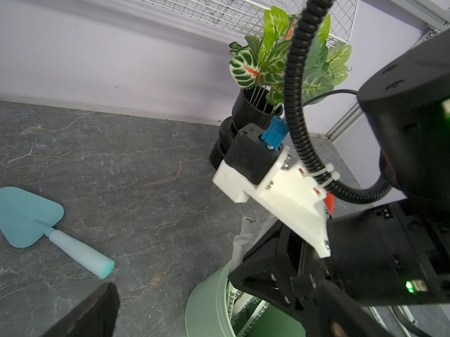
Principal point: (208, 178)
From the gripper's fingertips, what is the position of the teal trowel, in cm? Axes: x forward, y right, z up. (21.3, -28.3, -0.1)
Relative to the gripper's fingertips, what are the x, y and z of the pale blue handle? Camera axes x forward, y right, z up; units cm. (19.0, -16.6, -5.8)
